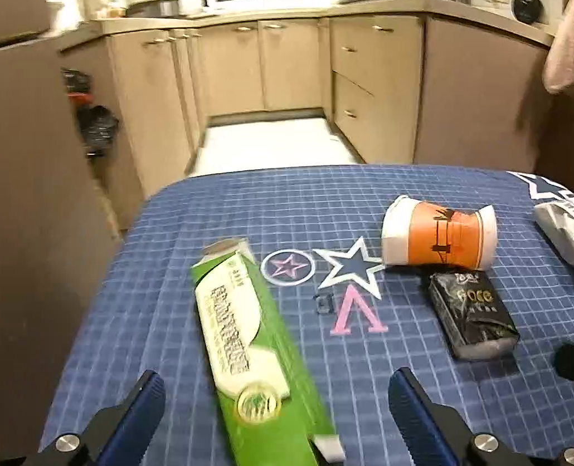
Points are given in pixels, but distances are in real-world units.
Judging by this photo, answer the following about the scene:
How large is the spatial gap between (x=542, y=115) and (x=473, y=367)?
1128mm

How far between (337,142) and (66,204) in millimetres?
1690

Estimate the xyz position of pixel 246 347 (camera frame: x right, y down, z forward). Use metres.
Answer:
(-0.022, 0.061, 0.177)

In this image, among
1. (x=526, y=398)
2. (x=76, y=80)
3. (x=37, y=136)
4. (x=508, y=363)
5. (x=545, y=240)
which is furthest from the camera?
(x=76, y=80)

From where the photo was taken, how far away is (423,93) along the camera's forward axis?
0.850m

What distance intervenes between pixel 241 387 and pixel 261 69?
7.540 ft

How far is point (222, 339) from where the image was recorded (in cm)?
18.3

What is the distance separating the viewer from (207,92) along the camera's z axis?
2.162m

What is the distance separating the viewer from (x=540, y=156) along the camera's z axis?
3.092ft

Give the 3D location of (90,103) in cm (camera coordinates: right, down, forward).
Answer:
(-51.3, -36.3, 75.9)

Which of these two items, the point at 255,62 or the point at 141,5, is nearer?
the point at 141,5

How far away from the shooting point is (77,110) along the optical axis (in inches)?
26.69

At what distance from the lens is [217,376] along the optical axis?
16.5 centimetres

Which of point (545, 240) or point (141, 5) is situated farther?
point (141, 5)

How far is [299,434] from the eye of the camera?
13.5 centimetres

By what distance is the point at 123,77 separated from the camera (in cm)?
78.8

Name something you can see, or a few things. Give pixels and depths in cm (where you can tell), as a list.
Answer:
- black packet (471, 314): 18.7 cm
- paper cup (441, 240): 21.9 cm
- white-edged navy star (351, 268): 25.7 cm
- white ring (289, 268)
- green carton (259, 383): 15.8 cm

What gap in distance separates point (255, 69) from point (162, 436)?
2315mm
